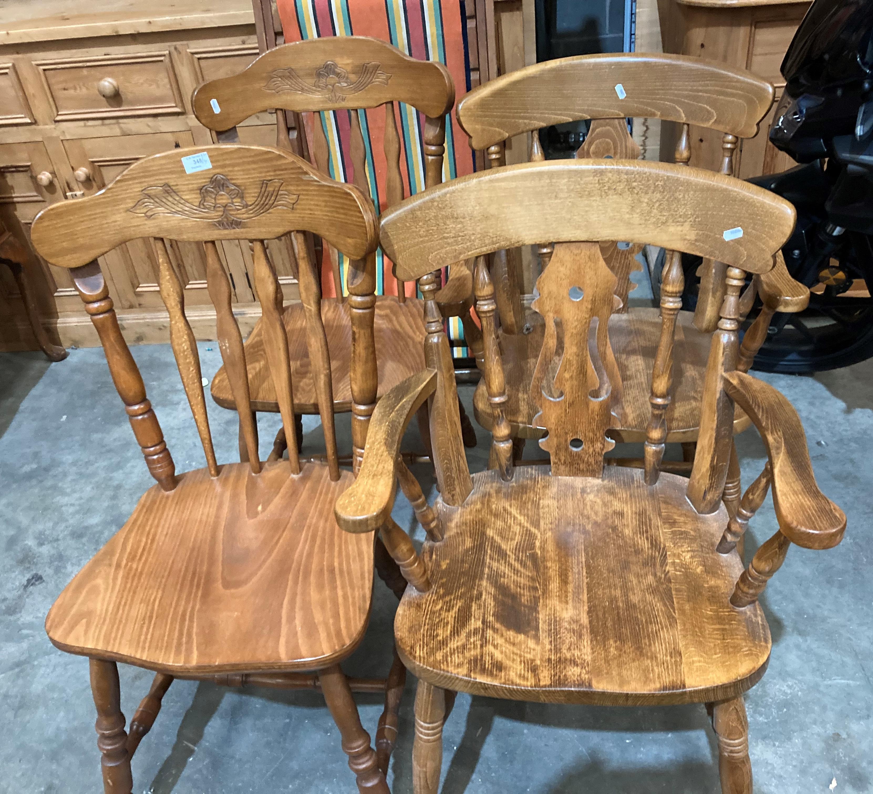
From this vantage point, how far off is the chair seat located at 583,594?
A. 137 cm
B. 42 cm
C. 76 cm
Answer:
A. 137 cm
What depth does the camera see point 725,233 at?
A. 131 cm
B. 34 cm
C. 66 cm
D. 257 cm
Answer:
A. 131 cm
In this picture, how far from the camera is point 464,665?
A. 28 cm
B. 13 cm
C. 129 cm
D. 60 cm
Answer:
C. 129 cm
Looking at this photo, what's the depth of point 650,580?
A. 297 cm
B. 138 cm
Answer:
B. 138 cm
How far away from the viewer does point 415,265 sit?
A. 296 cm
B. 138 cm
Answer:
B. 138 cm
